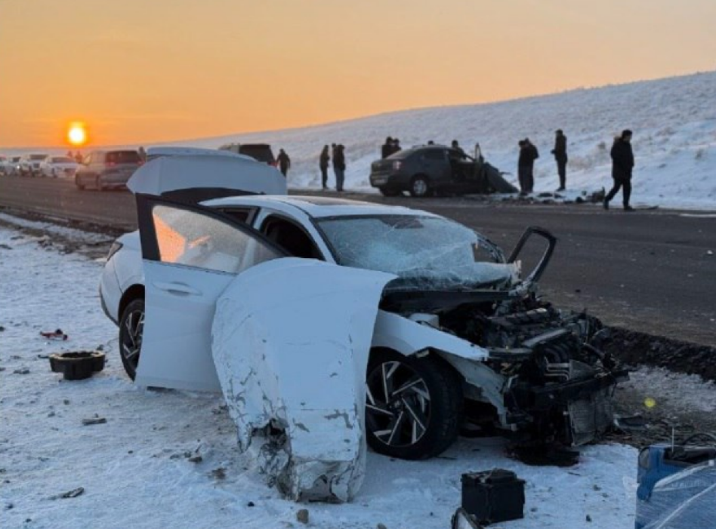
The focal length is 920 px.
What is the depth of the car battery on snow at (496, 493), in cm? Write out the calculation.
Edges: (460, 497), (525, 497)
Actual size ≈ 30.3 cm
Size in the image = 525 - 460 = 65 px
Depth = focal length · actual size / size in the image = 920 · 30.3 / 65 = 428.9 cm
